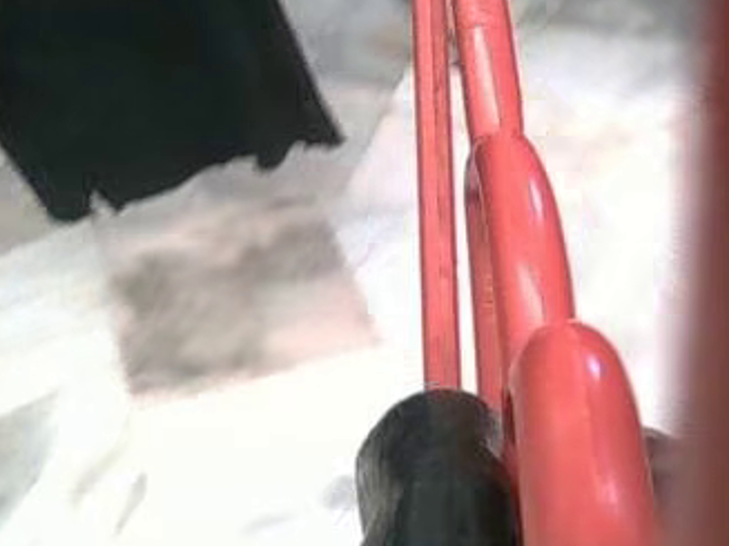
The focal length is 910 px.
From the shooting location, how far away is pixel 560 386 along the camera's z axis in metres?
0.080

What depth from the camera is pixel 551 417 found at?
0.078 meters

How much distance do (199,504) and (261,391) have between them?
15.2 centimetres

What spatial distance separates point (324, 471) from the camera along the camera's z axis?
984 mm

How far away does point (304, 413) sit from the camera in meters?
1.042

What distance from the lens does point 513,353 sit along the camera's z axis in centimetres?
8.8

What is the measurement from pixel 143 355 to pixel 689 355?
113.9 centimetres

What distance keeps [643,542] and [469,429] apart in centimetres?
2.0

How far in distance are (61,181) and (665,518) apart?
44.83 inches

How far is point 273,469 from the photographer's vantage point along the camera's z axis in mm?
1004

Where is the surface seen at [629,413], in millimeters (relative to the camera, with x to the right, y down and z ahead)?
(24, 13, 80)

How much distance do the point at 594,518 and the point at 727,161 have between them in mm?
32

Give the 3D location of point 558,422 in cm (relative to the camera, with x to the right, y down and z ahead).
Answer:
(1.7, 1.3, 7.8)

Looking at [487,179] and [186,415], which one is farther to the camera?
[186,415]

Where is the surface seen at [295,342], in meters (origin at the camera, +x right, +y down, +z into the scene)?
(-0.082, 0.087, 1.114)

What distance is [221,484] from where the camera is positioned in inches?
39.73

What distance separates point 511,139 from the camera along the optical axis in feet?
0.364

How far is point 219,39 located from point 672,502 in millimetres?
995

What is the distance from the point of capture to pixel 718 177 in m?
0.076

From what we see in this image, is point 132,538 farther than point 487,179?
Yes
